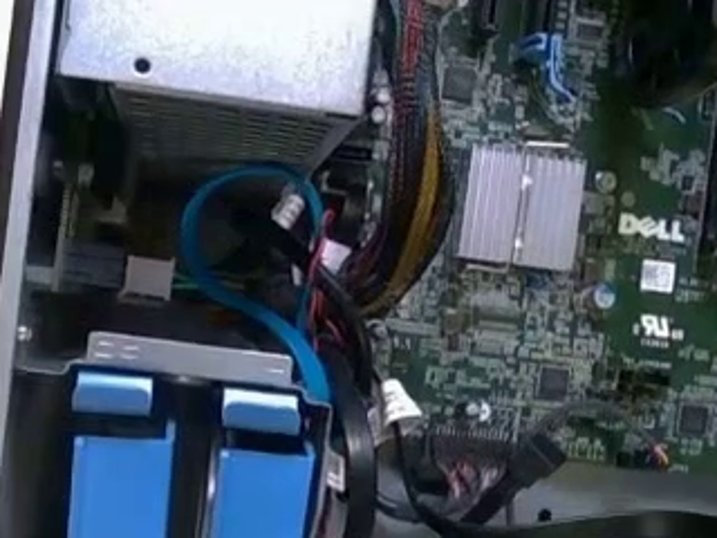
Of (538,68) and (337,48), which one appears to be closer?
(337,48)

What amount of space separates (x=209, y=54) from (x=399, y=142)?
90 millimetres

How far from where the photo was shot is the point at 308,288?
24.7 centimetres

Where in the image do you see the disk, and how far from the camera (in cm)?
[261,480], 18.7 cm

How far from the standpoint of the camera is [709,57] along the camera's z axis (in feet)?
0.936

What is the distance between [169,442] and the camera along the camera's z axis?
7.30 inches

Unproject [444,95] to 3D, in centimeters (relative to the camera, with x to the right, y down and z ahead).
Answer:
(3.1, -6.3, 34.0)

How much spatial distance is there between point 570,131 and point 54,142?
0.212m

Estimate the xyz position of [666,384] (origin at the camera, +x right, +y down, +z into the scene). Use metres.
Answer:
(0.116, 0.045, 0.351)

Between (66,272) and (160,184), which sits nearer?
(66,272)

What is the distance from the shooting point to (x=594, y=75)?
35.1cm

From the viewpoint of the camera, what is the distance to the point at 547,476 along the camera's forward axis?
1.056 feet

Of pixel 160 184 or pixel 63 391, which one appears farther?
pixel 160 184

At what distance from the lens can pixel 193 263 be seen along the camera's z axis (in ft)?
0.821

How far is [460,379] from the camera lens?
13.29 inches

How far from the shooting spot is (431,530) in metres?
0.331

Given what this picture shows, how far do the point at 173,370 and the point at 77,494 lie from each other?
33 mm
